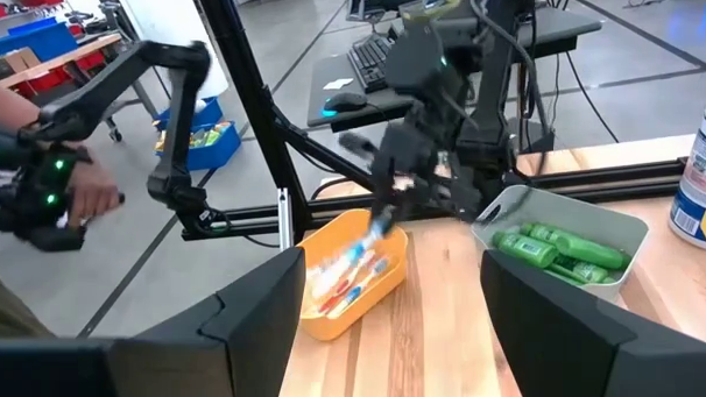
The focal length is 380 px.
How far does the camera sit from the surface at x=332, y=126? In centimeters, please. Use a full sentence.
The surface at x=332, y=126 has a depth from the camera of 104.6 centimeters.
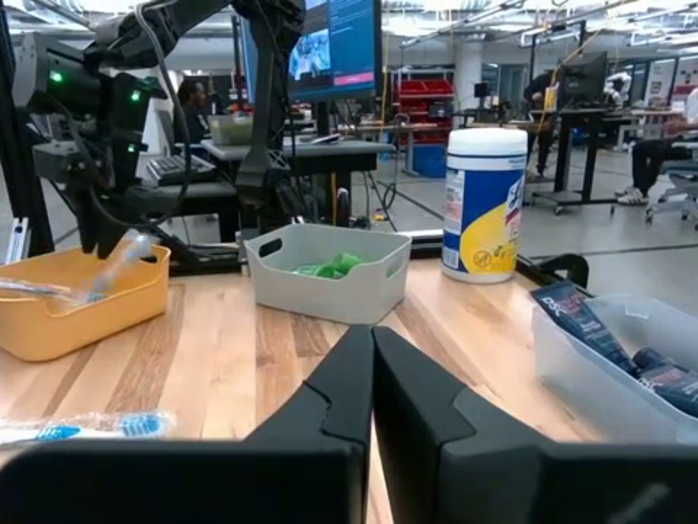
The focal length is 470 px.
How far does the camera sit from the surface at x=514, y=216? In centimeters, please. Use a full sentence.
The surface at x=514, y=216 has a depth from the camera of 67.1 centimeters.
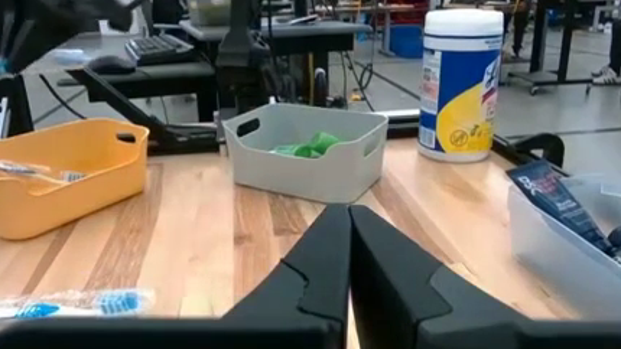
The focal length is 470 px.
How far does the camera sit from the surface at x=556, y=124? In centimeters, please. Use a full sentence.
The surface at x=556, y=124 has a depth from the camera of 337.9 centimeters.
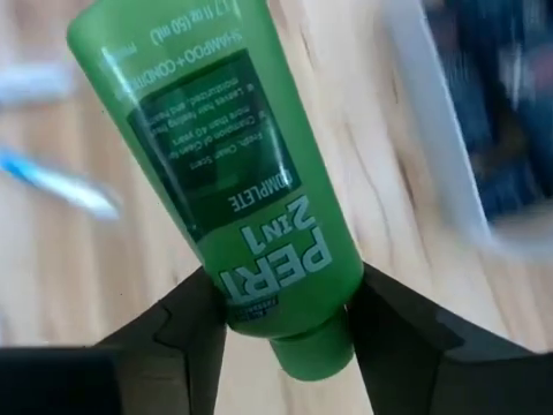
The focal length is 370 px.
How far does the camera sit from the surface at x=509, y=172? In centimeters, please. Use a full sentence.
The surface at x=509, y=172 has a depth from the camera of 20.3 centimeters.
